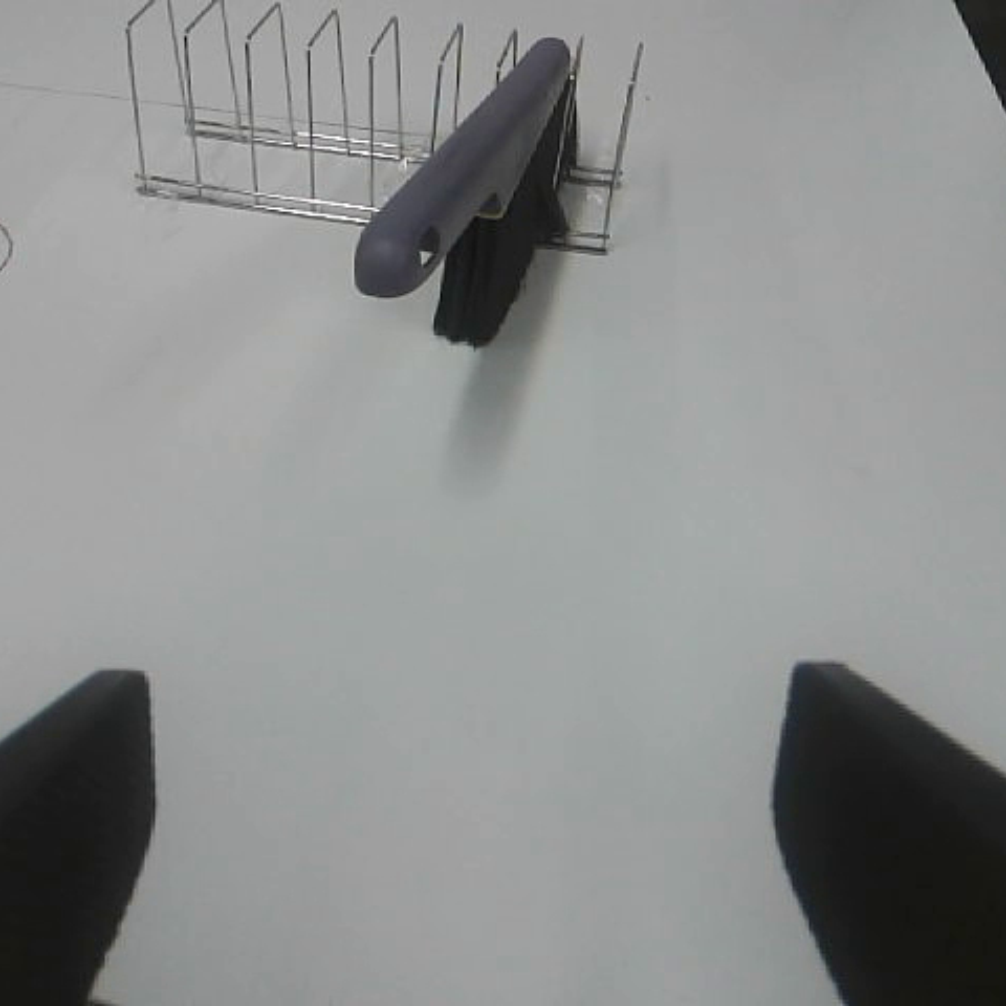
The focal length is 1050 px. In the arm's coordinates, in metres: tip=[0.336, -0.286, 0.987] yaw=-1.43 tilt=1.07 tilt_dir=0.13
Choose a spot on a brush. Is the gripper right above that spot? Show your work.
Brush: at (466, 179)
Spot straight below the gripper: below the picture
Gap right in the picture ≈ 0.012 m
Gap up in the picture ≈ 0.332 m
Picture right, in the arm's axes = (cos(yaw), sin(yaw)) = (cos(-1.43), sin(-1.43)) = (0.140, -0.990)
Picture up, in the arm's axes = (-sin(yaw), cos(yaw)) = (0.990, 0.140)
Move = gap right × picture right + gap up × picture up = 0.012 × (0.140, -0.990) + 0.332 × (0.990, 0.140) = (0.330, 0.035) m
Goal = tip + move = (0.336, -0.286) + (0.330, 0.035) = (0.666, -0.251) m
Distance to move = √(0.330² + 0.035²) = 0.332 m
Lined up (within 0.02 m)? 0.332 ≥ 0.02, so no
